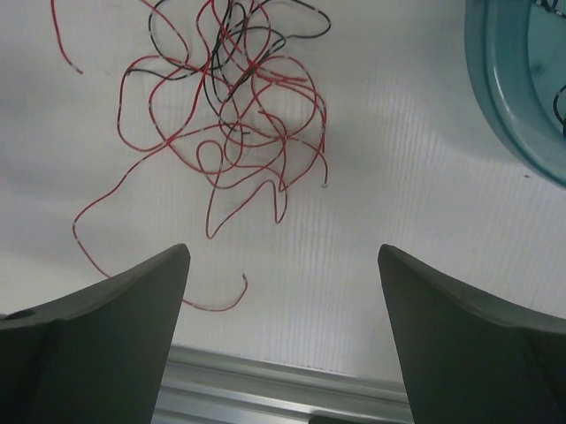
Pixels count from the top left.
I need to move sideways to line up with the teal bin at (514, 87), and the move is 9.3 centimeters right.
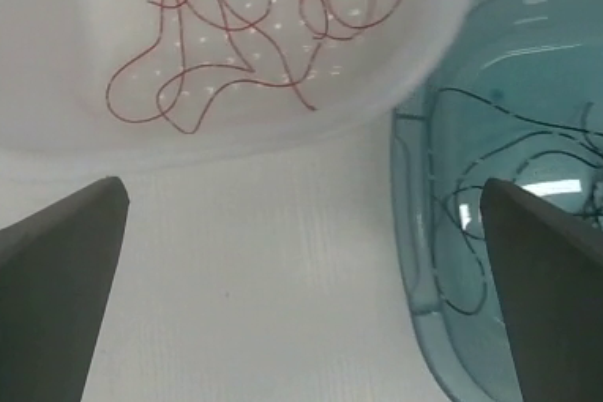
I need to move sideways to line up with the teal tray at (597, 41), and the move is 18.6 centimeters right.
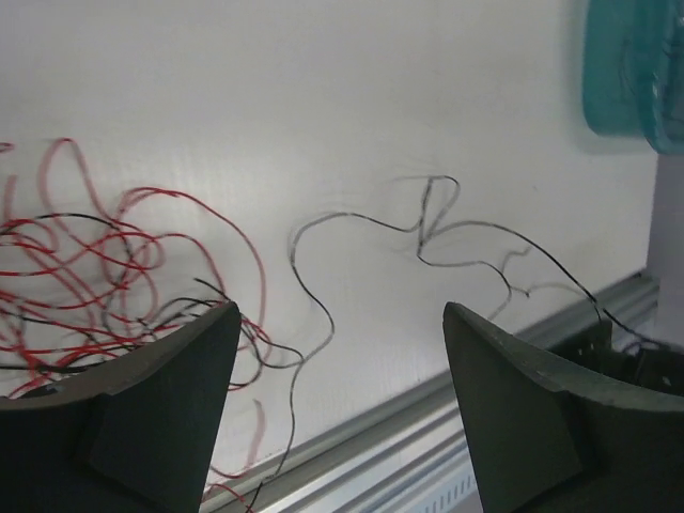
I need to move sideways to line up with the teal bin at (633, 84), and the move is 28.8 centimeters right.
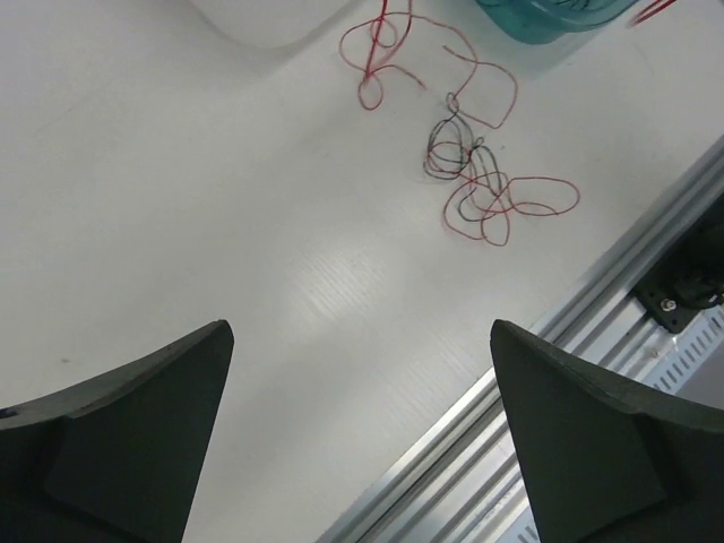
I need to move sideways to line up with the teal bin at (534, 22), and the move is 17.9 centimeters right.
